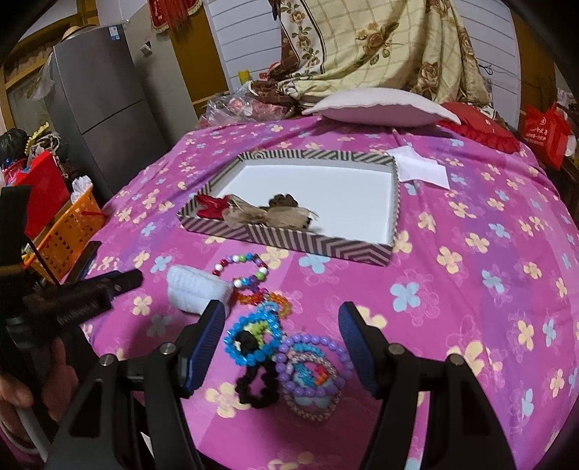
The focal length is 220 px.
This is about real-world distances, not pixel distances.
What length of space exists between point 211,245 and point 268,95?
2.815 ft

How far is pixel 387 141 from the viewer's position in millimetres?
474

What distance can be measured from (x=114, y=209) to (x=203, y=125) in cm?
66.6

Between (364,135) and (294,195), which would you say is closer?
(294,195)

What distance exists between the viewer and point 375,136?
50.5 centimetres

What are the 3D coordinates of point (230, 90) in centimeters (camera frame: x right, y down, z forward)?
(-30.9, -99.8, 113.2)

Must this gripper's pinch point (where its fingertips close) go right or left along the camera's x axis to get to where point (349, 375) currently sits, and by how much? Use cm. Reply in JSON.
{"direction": "right", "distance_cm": 6.1}

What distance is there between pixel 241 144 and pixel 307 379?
660mm

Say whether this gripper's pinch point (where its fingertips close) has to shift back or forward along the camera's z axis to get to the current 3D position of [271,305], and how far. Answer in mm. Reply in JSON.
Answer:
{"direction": "forward", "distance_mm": 104}

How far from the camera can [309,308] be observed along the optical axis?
0.743 feet

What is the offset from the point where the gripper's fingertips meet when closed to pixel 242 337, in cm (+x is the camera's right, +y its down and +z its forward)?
(-3.6, 4.8, 6.6)

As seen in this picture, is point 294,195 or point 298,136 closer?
point 294,195

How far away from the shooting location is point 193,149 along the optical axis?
0.705 metres

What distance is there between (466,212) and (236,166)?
1.531 feet

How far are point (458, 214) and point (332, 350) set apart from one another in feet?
0.952

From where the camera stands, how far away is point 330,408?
150 millimetres

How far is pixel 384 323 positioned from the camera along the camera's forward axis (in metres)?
0.195

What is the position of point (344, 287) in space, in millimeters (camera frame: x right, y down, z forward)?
(72, 44, 235)

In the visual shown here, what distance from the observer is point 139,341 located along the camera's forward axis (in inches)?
9.14

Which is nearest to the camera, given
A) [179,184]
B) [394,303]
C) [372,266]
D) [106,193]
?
[394,303]

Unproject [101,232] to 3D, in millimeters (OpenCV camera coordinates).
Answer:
(-492, -42, 466)

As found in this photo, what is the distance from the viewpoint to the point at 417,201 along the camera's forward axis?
0.997 feet

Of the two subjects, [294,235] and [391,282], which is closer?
[391,282]

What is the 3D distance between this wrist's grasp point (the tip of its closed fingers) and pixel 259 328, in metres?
0.094

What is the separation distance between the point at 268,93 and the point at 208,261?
2.969 feet

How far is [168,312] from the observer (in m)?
0.259

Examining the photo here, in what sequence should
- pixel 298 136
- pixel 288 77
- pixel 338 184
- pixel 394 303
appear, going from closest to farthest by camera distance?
pixel 394 303 < pixel 338 184 < pixel 298 136 < pixel 288 77
